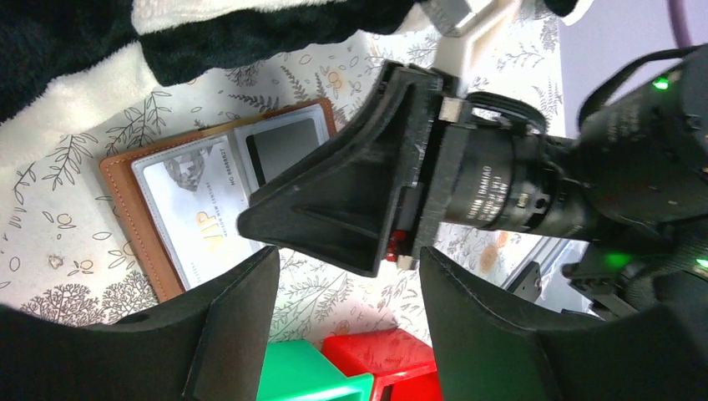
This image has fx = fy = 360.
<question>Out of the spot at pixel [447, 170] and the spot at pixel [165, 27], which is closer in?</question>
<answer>The spot at pixel [165, 27]</answer>
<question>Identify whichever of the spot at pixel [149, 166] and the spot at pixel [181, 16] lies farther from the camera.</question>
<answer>The spot at pixel [149, 166]</answer>
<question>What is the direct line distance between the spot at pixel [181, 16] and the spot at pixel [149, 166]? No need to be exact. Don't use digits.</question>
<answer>Eleven centimetres</answer>
